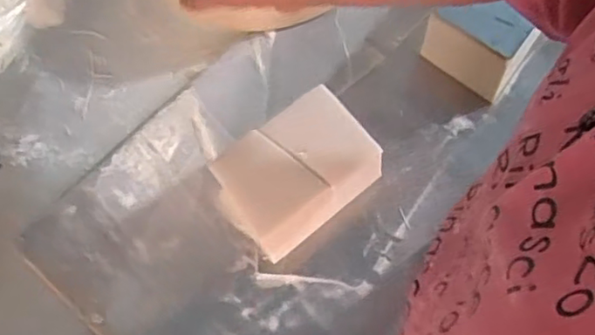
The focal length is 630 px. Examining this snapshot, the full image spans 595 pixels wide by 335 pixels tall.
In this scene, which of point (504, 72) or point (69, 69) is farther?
point (69, 69)

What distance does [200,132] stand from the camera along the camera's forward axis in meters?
0.697

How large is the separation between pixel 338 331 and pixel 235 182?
0.552 feet

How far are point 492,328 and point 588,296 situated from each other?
0.053 meters

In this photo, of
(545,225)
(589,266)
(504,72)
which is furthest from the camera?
(504,72)

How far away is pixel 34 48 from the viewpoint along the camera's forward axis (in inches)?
30.88

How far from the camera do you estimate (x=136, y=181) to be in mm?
667

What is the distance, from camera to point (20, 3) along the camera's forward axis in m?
0.805

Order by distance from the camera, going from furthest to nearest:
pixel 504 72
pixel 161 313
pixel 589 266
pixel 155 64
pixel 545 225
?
pixel 155 64, pixel 504 72, pixel 161 313, pixel 545 225, pixel 589 266

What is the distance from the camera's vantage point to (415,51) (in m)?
0.728

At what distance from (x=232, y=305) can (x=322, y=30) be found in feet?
1.118

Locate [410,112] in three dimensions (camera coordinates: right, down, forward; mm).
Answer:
(124, -60, 687)

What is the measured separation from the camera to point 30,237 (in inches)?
25.67

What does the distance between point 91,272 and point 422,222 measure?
1.099ft

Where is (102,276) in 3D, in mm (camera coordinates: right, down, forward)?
(-193, 109, 623)

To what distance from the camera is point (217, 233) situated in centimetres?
63.1

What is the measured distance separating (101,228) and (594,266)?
0.509m

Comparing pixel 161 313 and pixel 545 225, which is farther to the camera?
pixel 161 313

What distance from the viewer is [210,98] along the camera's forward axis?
28.14 inches

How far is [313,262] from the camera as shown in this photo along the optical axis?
616mm

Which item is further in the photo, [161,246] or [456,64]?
[456,64]

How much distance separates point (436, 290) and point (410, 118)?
1.054ft

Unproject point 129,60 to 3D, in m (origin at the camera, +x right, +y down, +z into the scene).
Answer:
(-0.206, -0.131, 0.773)
